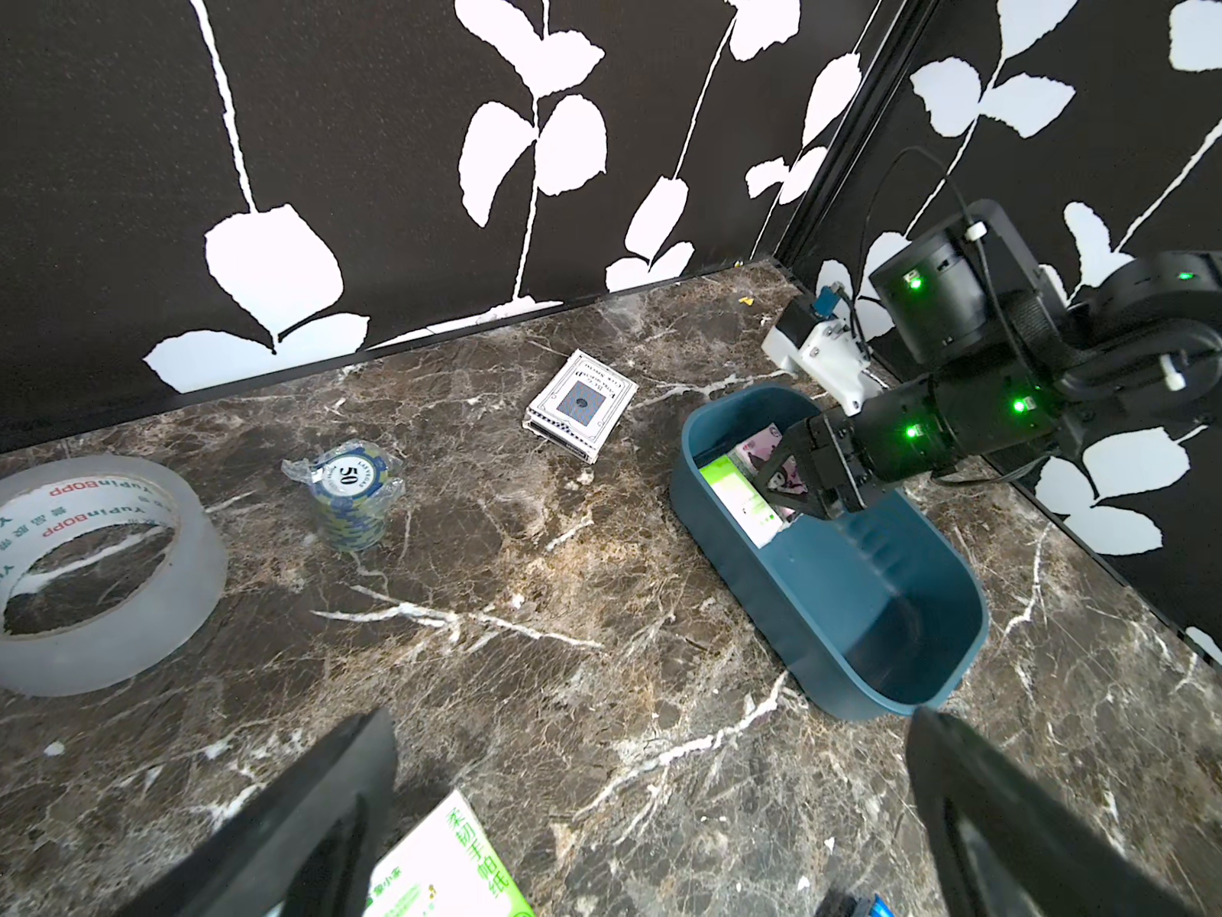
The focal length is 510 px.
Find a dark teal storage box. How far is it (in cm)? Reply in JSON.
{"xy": [858, 594], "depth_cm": 43.6}
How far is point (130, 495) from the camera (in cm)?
27.7
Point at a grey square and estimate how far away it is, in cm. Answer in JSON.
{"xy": [583, 399], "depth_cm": 43.8}
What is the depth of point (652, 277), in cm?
64.9
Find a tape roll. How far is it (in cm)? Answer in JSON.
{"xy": [59, 501], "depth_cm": 26.1}
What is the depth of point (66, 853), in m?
0.21
